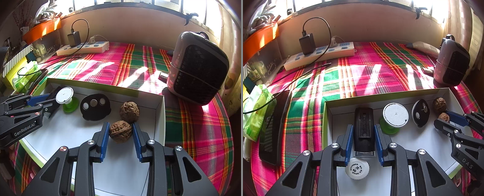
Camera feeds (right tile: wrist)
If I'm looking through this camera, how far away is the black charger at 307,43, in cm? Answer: 22.6 centimeters
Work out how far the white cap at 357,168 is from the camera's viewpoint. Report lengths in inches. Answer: 3.2 inches
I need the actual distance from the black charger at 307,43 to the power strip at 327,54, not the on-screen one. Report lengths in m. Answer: 0.081 meters
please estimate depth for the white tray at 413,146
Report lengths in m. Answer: 0.112 meters
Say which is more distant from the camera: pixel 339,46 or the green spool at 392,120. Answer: pixel 339,46
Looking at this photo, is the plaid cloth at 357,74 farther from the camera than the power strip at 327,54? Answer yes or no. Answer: no
